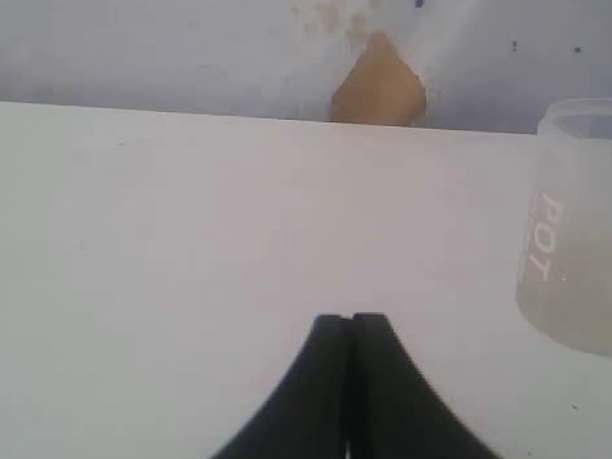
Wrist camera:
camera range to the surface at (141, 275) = 0.44 m.
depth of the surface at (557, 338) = 0.40 m.
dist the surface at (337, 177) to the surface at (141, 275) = 0.20 m.
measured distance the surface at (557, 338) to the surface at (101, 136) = 0.45 m.
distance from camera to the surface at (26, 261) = 0.45 m.
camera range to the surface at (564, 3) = 0.60 m.
